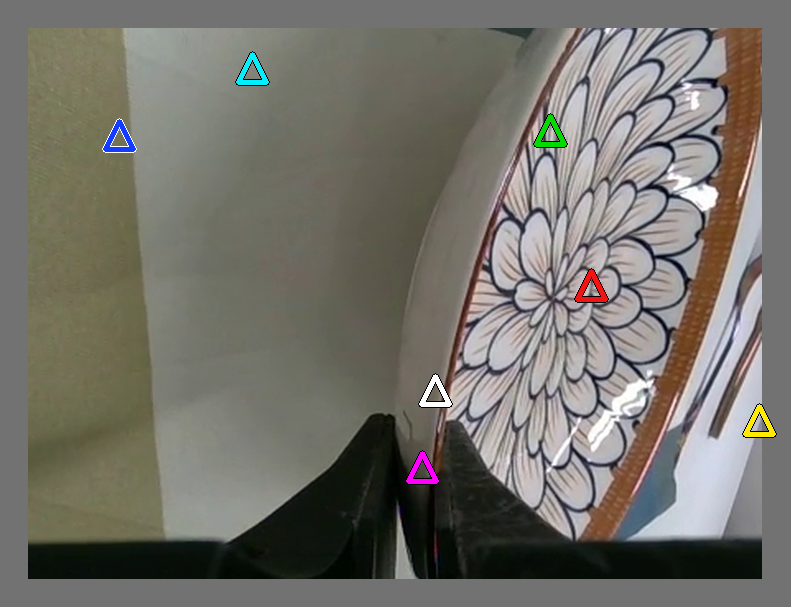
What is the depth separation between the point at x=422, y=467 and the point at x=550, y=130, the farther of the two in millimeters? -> 63 mm
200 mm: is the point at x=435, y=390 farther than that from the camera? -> No
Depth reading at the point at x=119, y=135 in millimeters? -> 112 mm
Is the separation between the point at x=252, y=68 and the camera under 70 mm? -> No
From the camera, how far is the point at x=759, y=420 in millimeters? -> 634 mm
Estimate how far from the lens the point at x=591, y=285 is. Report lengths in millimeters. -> 230 mm
